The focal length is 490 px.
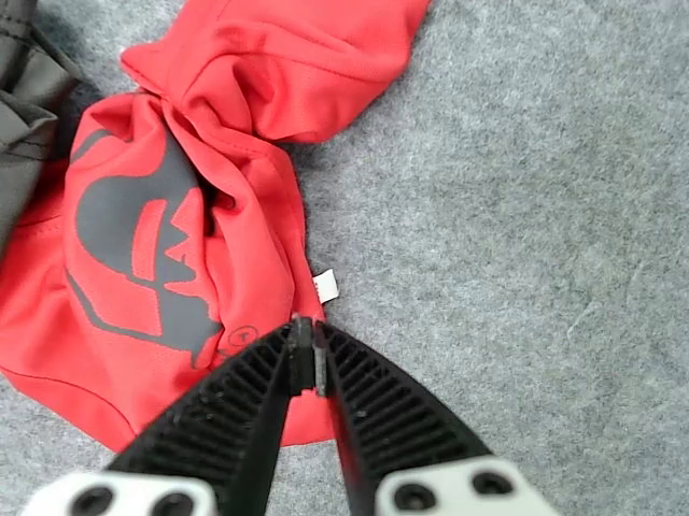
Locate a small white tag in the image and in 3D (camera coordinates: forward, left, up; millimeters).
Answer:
[324,285], at (225, 3, -14)

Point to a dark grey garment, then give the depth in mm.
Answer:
(27,96), 192 mm

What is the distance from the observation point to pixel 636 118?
0.695 feet

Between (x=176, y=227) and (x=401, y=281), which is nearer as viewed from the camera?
(x=176, y=227)

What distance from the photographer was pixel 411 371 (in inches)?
9.43

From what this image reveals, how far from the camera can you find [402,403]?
3.78 inches

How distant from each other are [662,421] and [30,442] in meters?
0.323

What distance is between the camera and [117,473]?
78 millimetres

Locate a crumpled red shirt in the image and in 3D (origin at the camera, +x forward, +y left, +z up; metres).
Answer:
(205, 215), at (0.177, 0.045, 0.014)

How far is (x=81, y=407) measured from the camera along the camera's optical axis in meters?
0.239

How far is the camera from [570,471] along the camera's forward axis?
0.822 ft

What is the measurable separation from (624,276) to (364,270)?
0.394ft

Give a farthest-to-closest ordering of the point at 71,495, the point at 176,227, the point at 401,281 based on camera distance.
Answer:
the point at 401,281 → the point at 176,227 → the point at 71,495

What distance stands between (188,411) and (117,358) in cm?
9.8

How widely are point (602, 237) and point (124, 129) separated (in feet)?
0.677

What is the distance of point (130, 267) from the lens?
175 millimetres

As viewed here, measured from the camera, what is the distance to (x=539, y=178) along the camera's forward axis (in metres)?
0.218

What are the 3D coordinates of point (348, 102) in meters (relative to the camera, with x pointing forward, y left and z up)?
(0.187, -0.007, 0.058)

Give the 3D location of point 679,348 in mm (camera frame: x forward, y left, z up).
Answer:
(235, -167, -45)

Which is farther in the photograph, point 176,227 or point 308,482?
point 308,482
